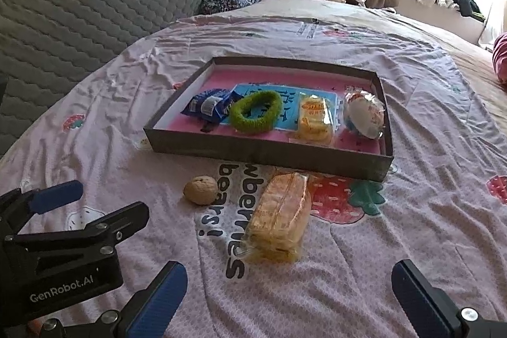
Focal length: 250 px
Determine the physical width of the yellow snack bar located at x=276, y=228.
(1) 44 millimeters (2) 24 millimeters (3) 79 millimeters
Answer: 1
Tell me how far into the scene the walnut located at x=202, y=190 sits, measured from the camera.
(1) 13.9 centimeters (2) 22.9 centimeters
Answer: 2
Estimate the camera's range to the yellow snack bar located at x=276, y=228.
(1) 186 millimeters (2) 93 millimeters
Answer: 1
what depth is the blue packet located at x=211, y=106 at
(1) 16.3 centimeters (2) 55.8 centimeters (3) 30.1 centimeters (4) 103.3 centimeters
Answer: 3
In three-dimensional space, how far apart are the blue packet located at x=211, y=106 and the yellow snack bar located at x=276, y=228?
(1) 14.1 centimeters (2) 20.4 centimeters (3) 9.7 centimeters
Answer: 2
